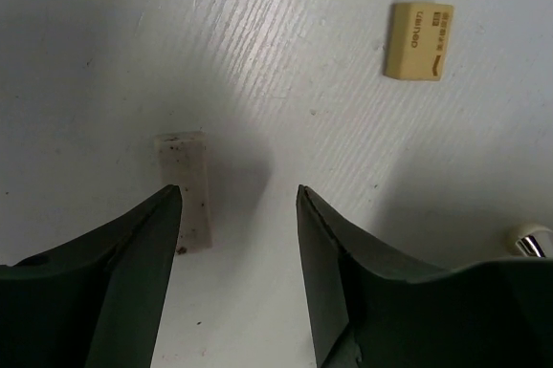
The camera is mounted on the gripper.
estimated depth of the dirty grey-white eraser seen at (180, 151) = 15.3 centimetres
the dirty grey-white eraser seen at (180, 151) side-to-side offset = 2.4 centimetres to the left
